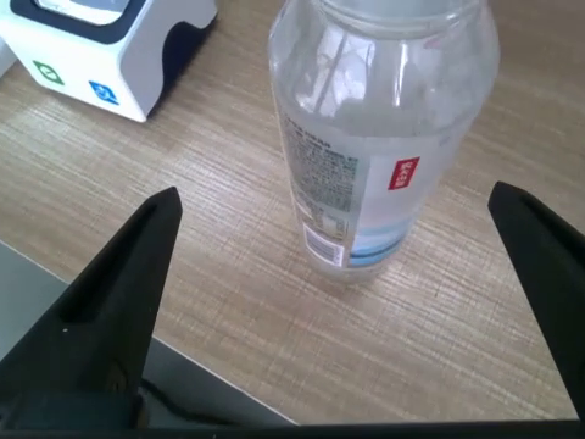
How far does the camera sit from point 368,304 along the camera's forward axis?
0.731ft

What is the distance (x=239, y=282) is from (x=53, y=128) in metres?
0.179

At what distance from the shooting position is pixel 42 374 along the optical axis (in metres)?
0.064

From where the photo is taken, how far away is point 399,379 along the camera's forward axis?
8.16 inches

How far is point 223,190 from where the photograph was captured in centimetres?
25.5

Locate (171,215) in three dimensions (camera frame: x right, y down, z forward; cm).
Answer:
(-3.2, -0.1, 10.7)

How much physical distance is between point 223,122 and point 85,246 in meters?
0.119

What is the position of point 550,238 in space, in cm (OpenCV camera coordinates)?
(6.0, 0.4, 9.0)

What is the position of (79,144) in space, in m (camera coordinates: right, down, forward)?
(-0.147, -0.052, 0.276)

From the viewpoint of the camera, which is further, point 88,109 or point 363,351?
point 88,109

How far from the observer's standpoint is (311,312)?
8.78 inches

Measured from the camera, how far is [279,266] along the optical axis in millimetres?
234

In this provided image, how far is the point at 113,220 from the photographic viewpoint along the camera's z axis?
0.252m

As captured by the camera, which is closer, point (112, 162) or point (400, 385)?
point (400, 385)

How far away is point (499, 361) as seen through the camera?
20.7 centimetres

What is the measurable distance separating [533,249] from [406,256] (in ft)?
0.456

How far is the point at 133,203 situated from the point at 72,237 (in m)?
0.042

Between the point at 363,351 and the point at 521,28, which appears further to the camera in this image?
the point at 521,28

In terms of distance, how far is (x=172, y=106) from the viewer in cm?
28.1

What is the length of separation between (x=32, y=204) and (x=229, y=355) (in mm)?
166

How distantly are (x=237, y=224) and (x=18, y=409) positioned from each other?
7.41 inches
